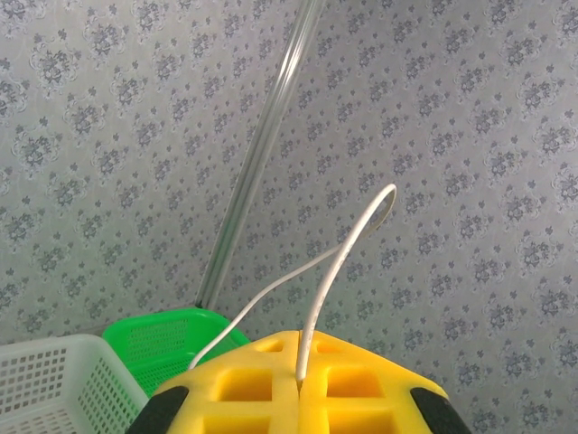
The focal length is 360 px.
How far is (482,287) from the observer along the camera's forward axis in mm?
667

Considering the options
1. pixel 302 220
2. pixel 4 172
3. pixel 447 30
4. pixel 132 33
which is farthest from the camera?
pixel 302 220

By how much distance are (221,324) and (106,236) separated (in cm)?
29.7

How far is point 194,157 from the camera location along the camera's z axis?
79.1cm

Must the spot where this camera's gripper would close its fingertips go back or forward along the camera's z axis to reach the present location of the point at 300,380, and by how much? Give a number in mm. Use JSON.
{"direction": "back", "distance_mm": 27}

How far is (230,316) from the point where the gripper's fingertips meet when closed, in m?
0.95

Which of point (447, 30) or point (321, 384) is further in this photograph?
point (447, 30)

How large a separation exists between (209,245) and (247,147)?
0.28 metres

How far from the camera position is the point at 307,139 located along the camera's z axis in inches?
34.21

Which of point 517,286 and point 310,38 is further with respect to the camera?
point 310,38

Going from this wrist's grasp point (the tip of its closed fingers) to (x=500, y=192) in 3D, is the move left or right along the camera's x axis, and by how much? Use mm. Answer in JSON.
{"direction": "right", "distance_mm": 383}

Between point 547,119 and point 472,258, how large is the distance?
276 mm

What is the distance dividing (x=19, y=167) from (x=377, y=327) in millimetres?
720

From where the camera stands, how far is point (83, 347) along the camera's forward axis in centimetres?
55.6

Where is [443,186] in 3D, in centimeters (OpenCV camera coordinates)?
(30.0, -6.2, 70.5)

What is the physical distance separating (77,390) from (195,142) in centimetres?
50.6

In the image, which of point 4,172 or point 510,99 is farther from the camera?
point 510,99

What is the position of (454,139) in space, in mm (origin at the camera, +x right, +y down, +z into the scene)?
(318, -153, 694)

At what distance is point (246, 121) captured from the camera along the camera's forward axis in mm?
870

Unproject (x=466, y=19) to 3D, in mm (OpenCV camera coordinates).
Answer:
(336, -384, 680)

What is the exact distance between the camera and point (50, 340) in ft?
1.73

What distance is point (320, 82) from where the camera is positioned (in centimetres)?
85.1

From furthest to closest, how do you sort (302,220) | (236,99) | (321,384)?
1. (302,220)
2. (236,99)
3. (321,384)

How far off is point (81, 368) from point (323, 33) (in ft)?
2.77

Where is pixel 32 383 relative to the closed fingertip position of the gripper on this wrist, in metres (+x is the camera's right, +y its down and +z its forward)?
(-0.384, 0.209, 0.422)

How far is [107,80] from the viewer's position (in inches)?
22.73

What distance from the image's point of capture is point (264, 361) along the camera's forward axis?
0.242 feet
